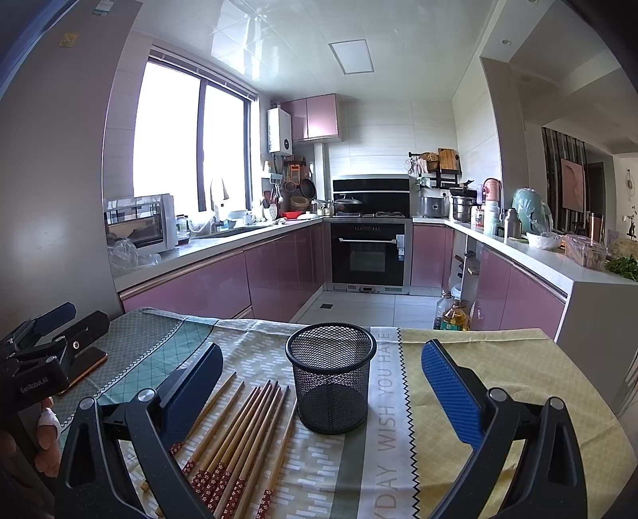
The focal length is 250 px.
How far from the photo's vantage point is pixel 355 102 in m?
2.497

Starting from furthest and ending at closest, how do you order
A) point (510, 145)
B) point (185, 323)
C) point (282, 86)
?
point (282, 86) > point (510, 145) > point (185, 323)

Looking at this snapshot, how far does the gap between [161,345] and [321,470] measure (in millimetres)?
381

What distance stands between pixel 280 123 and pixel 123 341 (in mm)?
2667

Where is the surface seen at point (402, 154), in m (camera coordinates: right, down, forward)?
(0.979, -1.462, 2.564)

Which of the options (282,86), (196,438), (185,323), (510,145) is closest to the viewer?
(196,438)

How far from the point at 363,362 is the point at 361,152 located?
2991mm

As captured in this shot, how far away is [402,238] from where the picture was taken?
2.333m

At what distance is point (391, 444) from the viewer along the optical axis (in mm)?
208

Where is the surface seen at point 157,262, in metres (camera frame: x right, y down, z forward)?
(-0.567, -0.047, 0.715)

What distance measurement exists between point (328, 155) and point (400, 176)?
935mm

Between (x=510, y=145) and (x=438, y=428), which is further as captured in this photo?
(x=510, y=145)

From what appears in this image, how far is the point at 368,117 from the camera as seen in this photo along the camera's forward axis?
2.527 m

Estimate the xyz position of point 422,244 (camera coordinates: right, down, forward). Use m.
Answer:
(1.012, -0.322, 2.292)

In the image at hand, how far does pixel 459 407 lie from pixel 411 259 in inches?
97.40

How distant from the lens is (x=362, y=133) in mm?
2621

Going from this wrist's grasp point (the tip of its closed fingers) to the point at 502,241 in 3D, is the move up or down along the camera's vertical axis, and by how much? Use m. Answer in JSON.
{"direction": "up", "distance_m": 0.200}

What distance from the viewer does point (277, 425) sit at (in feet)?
0.804

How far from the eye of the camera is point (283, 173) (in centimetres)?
272.1

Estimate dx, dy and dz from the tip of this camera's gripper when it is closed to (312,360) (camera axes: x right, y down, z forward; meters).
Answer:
(-0.011, 0.057, 0.130)

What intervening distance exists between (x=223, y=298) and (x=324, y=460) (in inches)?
40.19

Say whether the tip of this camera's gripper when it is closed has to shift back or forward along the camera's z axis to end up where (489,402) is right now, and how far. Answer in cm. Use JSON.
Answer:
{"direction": "back", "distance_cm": 7.0}

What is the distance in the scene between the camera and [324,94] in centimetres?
232.2

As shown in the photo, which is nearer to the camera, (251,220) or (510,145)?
(510,145)

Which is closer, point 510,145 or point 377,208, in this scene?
point 510,145

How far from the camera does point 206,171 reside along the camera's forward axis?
5.872 feet

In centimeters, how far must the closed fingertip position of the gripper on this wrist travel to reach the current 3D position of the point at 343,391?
11.4
